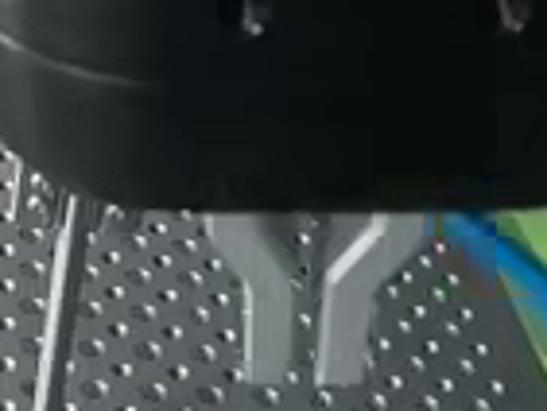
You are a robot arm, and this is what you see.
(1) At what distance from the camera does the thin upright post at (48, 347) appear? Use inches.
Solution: ~12.5 in
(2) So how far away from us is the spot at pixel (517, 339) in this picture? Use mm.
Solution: ~465 mm
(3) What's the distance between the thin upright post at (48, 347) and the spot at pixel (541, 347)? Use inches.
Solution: ~8.7 in
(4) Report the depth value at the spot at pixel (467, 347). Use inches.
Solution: ~17.9 in
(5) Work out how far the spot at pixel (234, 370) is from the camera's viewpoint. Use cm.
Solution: ~41.5 cm
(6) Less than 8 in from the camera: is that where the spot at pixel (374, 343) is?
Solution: no
